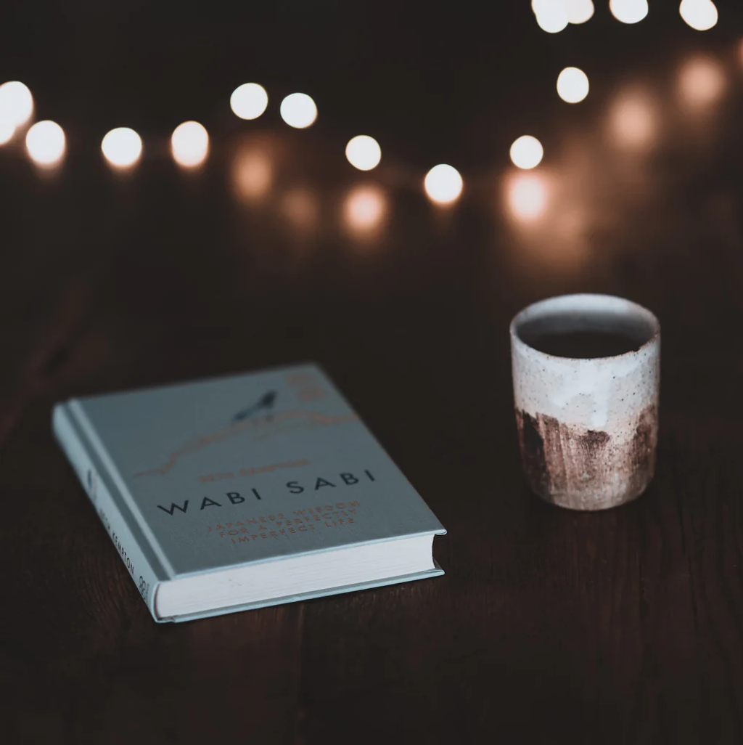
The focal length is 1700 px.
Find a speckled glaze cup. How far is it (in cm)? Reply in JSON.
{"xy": [587, 403], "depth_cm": 81.8}
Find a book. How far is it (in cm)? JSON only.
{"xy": [246, 492], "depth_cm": 83.9}
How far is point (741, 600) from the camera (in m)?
0.786
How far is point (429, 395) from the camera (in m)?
0.979
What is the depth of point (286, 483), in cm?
84.5
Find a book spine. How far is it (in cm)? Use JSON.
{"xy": [109, 507], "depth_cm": 84.5}
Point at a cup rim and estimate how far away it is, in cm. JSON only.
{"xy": [588, 301], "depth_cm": 85.6}
